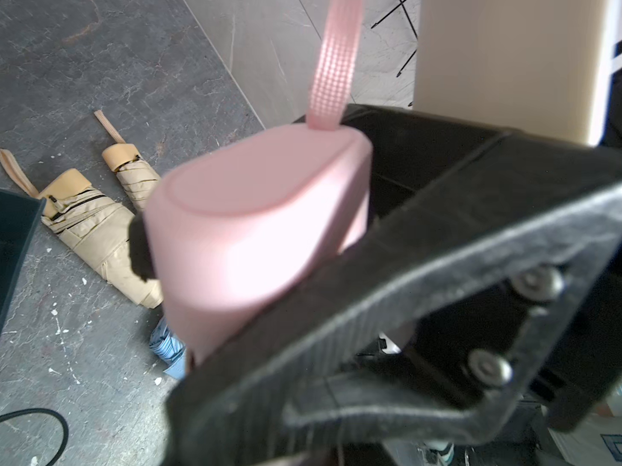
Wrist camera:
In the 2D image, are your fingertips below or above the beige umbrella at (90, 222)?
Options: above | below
below
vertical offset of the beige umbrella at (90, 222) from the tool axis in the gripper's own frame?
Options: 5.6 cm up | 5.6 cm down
5.6 cm down
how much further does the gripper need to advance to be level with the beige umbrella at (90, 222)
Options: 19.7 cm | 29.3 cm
19.7 cm
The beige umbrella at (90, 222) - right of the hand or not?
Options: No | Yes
No
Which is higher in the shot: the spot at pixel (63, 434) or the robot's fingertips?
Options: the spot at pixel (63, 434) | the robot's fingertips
the robot's fingertips
